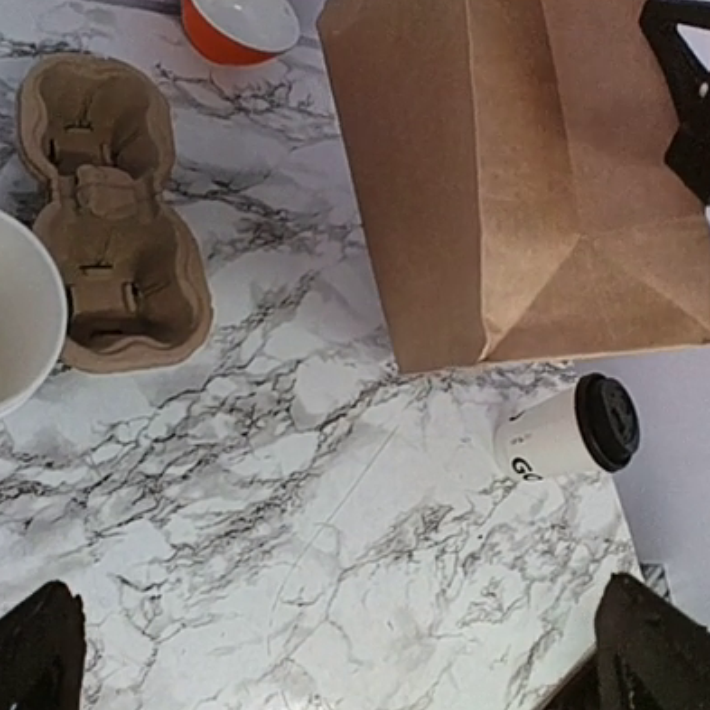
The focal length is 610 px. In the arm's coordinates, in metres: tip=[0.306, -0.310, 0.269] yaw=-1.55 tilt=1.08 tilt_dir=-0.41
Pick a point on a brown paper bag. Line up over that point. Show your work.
Brown paper bag: at (508, 118)
Spot straight below the gripper: (37, 592)
Offset right in the picture ≈ 0.106 m
Offset up in the picture ≈ 0.191 m
Picture right, in the arm's axes = (cos(yaw), sin(yaw)) = (cos(-1.55), sin(-1.55)) = (0.021, -1.000)
Picture up, in the arm's axes = (-sin(yaw), cos(yaw)) = (1.000, 0.021)
Move = offset right × picture right + offset up × picture up = 0.106 × (0.021, -1.000) + 0.191 × (1.000, 0.021) = (0.193, -0.102) m
Goal = tip + move = (0.306, -0.310) + (0.193, -0.102) = (0.499, -0.412) m
Length of the move = √(0.193² + (-0.102)²) = 0.218 m
Lined up before moving (within 0.02 m)? 0.218 ≥ 0.02, so no
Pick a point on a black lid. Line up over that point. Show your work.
Black lid: at (604, 409)
Spot straight below the gripper: (37, 592)
Offset right in the picture ≈ 0.393 m
Offset up in the picture ≈ 0.149 m
Picture right, in the arm's axes = (cos(yaw), sin(yaw)) = (cos(-1.55), sin(-1.55)) = (0.021, -1.000)
Picture up, in the arm's axes = (-sin(yaw), cos(yaw)) = (1.000, 0.021)
Move = offset right × picture right + offset up × picture up = 0.393 × (0.021, -1.000) + 0.149 × (1.000, 0.021) = (0.157, -0.390) m
Goal = tip + move = (0.306, -0.310) + (0.157, -0.390) = (0.463, -0.700) m
Length of the move = √(0.157² + (-0.390)²) = 0.420 m
Lined up before moving (within 0.02 m)? 0.420 ≥ 0.02, so no
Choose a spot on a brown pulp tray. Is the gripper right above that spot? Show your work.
Brown pulp tray: at (94, 118)
Spot straight below the gripper: (37, 592)
Offset right in the picture ≈ -0.026 m (as if seen from straight overhead; perspective puts the point's pixel right of the landing spot)
Offset up in the picture ≈ 0.306 m
Picture right, in the arm's axes = (cos(yaw), sin(yaw)) = (cos(-1.55), sin(-1.55)) = (0.021, -1.000)
Picture up, in the arm's axes = (-sin(yaw), cos(yaw)) = (1.000, 0.021)
Move = offset right × picture right + offset up × picture up = -0.026 × (0.021, -1.000) + 0.306 × (1.000, 0.021) = (0.305, 0.032) m
Goal = tip + move = (0.306, -0.310) + (0.305, 0.032) = (0.611, -0.278) m
Length of the move = √(0.305² + 0.032²) = 0.307 m
Lined up (within 0.02 m)? 0.307 ≥ 0.02, so no
